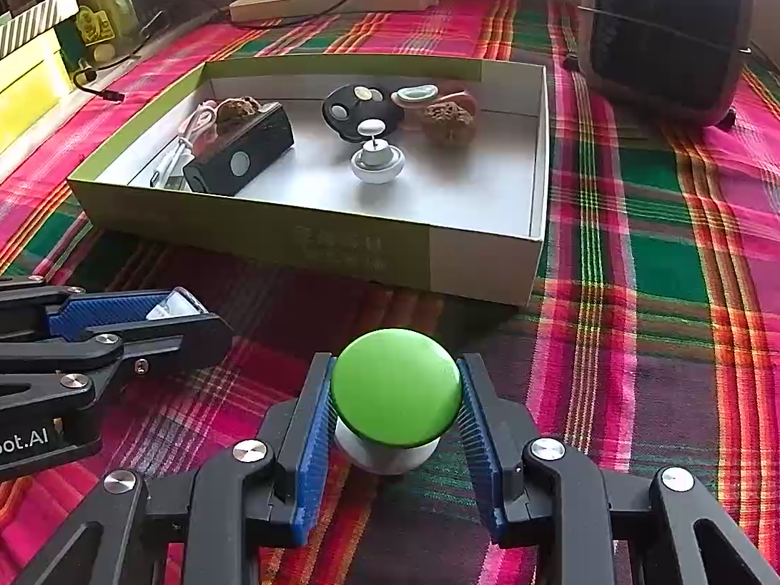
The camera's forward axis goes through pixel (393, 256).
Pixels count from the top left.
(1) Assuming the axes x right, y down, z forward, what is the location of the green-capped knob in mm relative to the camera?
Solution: (1, 32, 107)
